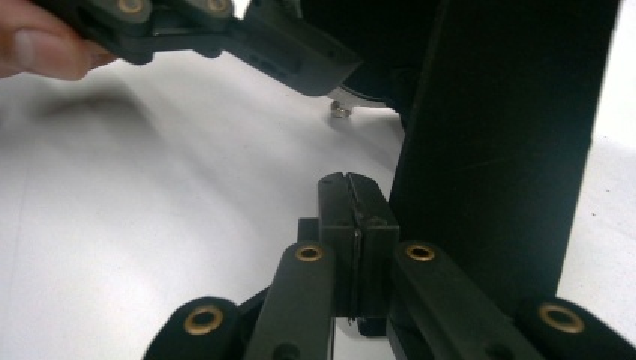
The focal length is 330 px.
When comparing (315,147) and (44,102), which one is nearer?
(315,147)

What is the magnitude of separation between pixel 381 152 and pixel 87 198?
140 mm

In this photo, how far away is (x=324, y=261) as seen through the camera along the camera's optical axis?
0.066 m

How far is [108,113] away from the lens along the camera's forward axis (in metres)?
0.181

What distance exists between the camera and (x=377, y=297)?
0.076 meters

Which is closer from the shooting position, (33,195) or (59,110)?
(33,195)

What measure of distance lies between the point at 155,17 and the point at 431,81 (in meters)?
0.082

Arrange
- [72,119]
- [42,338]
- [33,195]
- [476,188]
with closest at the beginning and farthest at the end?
[476,188], [42,338], [33,195], [72,119]

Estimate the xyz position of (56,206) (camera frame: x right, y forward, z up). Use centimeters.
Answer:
(-11.8, 14.6, -1.2)

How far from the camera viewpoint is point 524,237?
0.086m

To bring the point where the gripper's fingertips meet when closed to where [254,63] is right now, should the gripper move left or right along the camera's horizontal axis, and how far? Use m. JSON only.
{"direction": "left", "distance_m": 0.031}

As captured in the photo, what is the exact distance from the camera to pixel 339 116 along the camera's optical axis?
179 mm

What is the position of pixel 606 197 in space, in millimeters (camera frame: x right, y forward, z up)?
(133, 149, -8)

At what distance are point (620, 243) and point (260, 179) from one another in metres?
0.157

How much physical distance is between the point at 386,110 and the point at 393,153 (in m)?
0.032

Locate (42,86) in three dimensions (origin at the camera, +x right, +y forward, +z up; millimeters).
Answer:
(-166, 195, 56)

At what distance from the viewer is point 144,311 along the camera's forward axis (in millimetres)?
119

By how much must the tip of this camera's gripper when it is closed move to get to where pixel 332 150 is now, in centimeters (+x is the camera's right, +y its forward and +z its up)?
(-0.1, 5.3, 2.1)

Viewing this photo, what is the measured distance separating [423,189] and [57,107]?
0.207 meters

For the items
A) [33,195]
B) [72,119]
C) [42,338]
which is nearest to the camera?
[42,338]

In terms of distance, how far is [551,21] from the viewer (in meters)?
0.098

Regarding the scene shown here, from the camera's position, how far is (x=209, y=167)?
0.159 meters

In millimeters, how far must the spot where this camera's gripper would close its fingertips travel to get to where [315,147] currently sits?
59

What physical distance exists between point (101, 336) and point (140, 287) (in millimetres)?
19

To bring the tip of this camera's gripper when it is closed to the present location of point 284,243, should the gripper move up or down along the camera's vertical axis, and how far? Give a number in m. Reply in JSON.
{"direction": "down", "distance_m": 0.020}

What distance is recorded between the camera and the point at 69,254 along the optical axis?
13.2cm

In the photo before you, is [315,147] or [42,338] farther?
[315,147]
